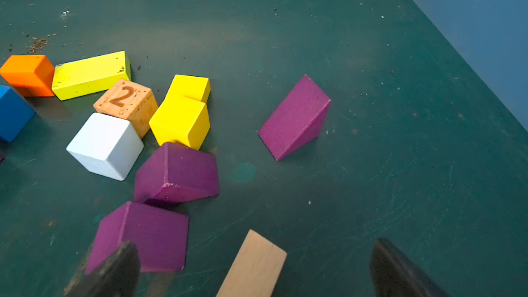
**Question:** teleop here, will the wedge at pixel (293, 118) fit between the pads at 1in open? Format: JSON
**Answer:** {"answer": false}

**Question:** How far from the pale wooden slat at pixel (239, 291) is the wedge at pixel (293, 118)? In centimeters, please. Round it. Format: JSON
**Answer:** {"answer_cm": 11}

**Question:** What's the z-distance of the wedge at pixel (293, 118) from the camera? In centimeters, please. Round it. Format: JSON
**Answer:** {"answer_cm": 19}

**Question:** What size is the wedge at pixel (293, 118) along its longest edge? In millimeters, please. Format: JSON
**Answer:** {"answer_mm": 58}

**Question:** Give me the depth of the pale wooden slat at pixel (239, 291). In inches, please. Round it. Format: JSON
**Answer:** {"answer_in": 5}

